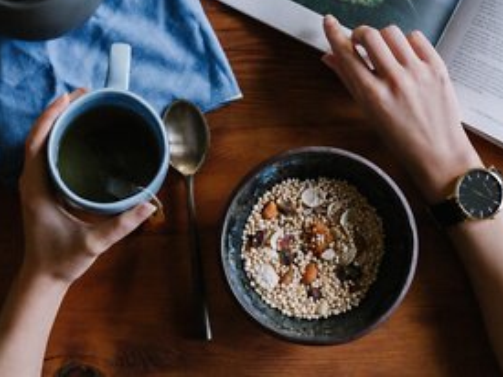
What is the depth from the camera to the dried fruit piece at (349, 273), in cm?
80.7
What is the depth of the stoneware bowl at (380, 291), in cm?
78.2
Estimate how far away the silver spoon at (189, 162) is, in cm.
82.3
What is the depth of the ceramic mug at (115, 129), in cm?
73.8
